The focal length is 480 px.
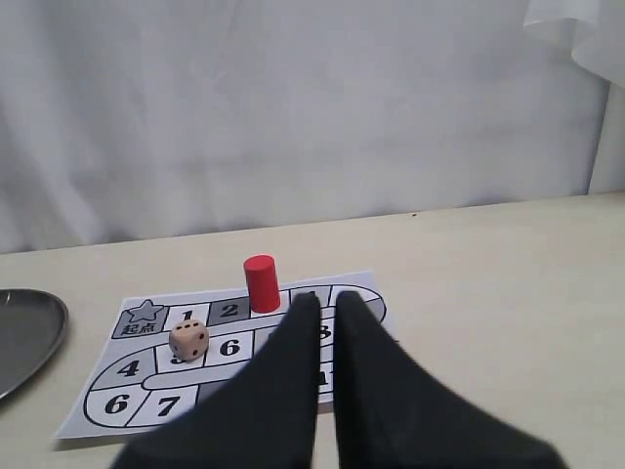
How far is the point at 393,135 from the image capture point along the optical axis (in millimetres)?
681

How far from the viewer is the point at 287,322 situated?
9.8 cm

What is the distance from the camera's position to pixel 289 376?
0.252 feet

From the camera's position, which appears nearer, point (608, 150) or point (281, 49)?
point (281, 49)

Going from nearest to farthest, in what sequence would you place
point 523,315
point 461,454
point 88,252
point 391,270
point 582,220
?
point 461,454
point 523,315
point 391,270
point 582,220
point 88,252

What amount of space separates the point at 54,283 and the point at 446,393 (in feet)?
2.217

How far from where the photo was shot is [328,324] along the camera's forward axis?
1.606ft

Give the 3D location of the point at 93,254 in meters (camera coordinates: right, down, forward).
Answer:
(-0.321, 0.058, 0.714)

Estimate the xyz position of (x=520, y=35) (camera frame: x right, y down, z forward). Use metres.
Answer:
(0.268, -0.231, 0.624)

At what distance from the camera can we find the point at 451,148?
2.268 ft

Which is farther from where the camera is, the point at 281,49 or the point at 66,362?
the point at 281,49

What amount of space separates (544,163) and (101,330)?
24.69 inches

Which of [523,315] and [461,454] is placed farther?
[523,315]

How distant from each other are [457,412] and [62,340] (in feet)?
1.796

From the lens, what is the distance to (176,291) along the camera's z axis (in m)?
0.587

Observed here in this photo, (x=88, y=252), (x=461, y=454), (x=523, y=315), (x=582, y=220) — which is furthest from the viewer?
(x=88, y=252)

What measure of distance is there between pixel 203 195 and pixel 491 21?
17.98 inches

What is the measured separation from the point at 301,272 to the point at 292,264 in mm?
25

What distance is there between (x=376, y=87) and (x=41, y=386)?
0.514 metres

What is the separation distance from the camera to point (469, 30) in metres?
0.620

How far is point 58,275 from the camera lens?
2.182 ft

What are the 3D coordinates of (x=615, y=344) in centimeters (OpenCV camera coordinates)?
(26.6, 11.3, 42.4)

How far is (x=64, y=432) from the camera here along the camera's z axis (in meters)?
0.397
